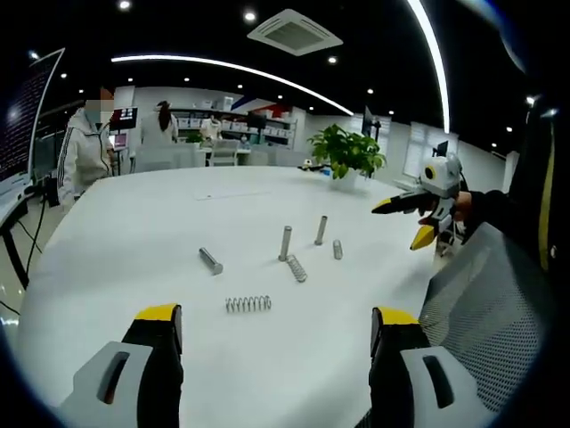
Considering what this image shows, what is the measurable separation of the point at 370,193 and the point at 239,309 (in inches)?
41.43

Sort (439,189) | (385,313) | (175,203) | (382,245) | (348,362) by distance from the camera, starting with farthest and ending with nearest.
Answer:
(175,203) → (382,245) → (439,189) → (348,362) → (385,313)

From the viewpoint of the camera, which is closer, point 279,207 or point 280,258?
point 280,258

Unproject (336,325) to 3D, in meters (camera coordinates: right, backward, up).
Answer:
(0.064, -0.191, -0.121)

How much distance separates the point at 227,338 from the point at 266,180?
799mm

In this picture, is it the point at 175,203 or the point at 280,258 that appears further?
the point at 175,203

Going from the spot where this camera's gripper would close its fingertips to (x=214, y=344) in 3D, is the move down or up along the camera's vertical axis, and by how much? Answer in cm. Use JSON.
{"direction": "down", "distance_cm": 6.2}

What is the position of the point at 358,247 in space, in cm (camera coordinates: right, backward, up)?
(16.5, -37.8, -5.5)

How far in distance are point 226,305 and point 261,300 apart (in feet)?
0.142

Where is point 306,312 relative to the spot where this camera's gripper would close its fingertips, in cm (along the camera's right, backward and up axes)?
(2.7, -9.1, -5.1)

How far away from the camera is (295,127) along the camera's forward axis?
6.311 m

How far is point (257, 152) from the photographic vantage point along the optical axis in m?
2.404

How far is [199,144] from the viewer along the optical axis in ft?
10.472

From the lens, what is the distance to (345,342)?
0.167 meters

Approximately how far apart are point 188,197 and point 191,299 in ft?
1.346

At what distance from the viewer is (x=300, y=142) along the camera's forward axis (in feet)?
22.287

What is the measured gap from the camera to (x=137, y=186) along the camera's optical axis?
57.0cm

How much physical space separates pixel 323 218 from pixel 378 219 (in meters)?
0.339

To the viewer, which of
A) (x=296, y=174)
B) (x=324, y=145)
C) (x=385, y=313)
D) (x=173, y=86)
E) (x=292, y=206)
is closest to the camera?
(x=385, y=313)

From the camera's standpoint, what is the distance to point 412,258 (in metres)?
0.357

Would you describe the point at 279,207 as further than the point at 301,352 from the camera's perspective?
Yes

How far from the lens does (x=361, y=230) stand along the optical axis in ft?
1.540

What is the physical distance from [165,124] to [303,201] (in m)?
2.274

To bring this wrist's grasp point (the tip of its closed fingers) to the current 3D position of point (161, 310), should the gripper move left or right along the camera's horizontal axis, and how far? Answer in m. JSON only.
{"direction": "left", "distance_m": 0.070}

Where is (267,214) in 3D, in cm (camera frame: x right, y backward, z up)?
(-3.6, -48.5, 1.9)

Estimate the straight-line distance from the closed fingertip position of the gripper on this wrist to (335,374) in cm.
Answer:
10.0

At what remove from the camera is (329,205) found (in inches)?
25.06
